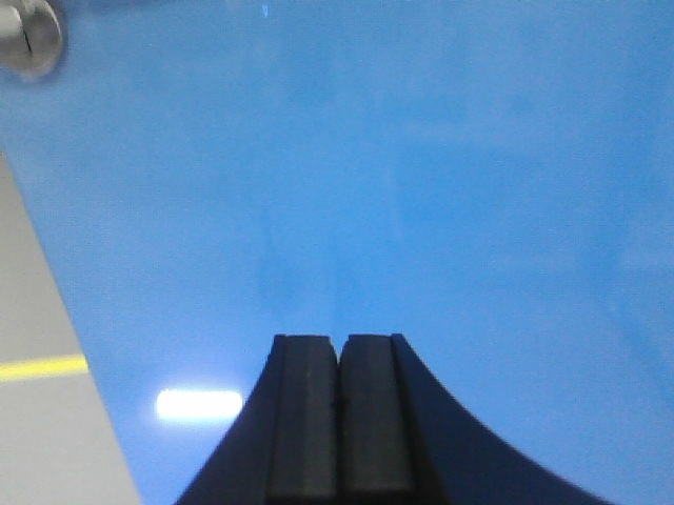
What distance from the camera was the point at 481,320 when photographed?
1.430 ft

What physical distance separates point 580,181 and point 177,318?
340 mm

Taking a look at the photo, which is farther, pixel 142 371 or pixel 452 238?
pixel 142 371

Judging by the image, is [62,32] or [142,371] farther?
[142,371]

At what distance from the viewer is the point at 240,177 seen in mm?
387

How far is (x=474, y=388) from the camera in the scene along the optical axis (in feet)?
1.519

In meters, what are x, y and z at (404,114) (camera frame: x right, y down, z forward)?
(0.048, -0.083, 0.359)

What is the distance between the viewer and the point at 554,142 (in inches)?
14.70

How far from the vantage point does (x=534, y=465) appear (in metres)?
0.075

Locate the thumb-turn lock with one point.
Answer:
[26, 37]

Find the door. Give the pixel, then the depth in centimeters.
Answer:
(421, 179), 38.5 centimeters

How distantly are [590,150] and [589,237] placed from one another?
0.216 feet

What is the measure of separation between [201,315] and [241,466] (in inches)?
15.12

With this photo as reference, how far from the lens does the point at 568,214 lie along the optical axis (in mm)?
393

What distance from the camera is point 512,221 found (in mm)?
399

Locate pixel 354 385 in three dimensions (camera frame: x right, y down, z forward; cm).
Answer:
(0.3, 2.8, 9.6)

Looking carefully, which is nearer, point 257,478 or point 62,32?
point 257,478

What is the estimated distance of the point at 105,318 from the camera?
45.9cm
